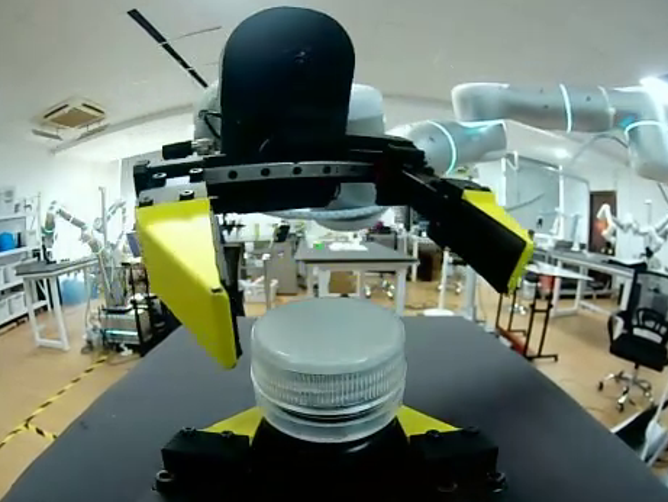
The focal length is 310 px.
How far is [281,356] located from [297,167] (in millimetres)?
114

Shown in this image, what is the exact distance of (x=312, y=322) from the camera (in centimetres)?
8.5

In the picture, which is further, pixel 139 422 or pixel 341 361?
pixel 139 422

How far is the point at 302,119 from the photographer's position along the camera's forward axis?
0.530 feet

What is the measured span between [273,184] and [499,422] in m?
0.38

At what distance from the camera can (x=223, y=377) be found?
1.406ft

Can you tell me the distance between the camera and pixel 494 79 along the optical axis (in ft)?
7.68

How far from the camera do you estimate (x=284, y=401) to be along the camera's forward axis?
71 millimetres

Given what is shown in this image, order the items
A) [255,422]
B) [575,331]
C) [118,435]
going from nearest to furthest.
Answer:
[255,422], [118,435], [575,331]

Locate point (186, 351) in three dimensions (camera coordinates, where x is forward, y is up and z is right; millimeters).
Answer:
(510, -186, -280)

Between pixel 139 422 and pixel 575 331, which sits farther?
pixel 575 331

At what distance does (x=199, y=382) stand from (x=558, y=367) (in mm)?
2630

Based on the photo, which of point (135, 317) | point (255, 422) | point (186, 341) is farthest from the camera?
point (135, 317)

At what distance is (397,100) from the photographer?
309.3cm

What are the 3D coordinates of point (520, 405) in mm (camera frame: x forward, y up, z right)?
(332, -206, 266)

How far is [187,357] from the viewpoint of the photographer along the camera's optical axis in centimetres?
48.6

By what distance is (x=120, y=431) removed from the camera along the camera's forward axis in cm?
25.7

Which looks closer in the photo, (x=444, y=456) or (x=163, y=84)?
(x=444, y=456)

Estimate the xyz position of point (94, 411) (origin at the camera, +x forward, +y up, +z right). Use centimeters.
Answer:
(28.1, -20.8, -32.8)

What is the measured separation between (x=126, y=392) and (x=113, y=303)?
2.51 metres

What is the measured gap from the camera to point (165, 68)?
7.119 ft

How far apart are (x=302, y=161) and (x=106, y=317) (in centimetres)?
283.5

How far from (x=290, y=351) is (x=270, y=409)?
0.02 m
